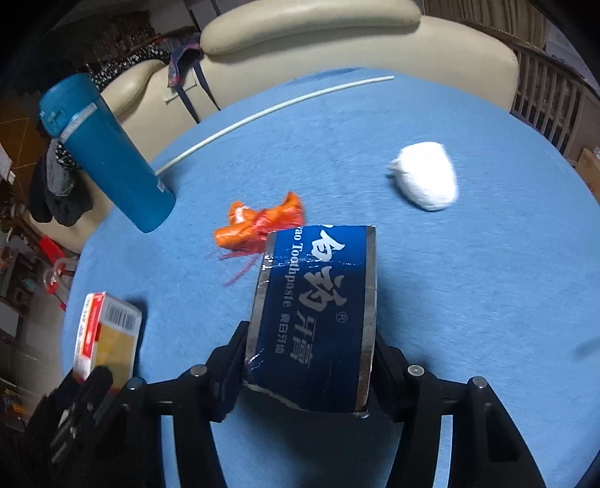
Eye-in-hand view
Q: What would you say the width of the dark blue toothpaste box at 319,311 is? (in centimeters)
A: That'd be about 5.2 cm.
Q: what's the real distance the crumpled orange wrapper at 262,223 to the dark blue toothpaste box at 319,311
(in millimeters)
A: Somewhere around 97 mm.
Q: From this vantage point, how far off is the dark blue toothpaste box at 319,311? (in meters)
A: The camera is 0.092 m from the dark blue toothpaste box at 319,311.
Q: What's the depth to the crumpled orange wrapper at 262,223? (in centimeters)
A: About 16.7 cm from the camera.
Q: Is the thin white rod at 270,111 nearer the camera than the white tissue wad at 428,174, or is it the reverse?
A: The closer one is the white tissue wad.
